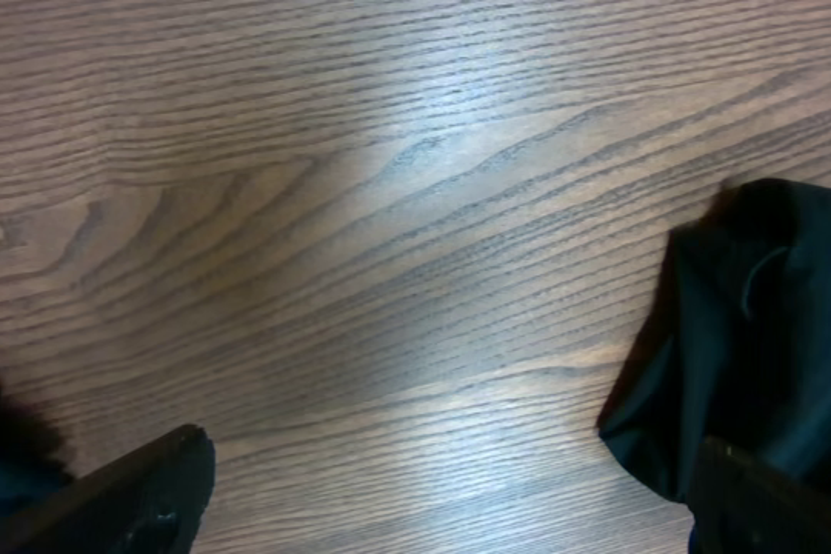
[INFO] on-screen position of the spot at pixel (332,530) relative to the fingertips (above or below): below
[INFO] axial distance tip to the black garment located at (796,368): 10.8 centimetres
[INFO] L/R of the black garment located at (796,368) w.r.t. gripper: right
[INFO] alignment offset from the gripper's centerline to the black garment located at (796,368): right 15.1 centimetres, then down 5.9 centimetres
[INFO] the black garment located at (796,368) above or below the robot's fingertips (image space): above
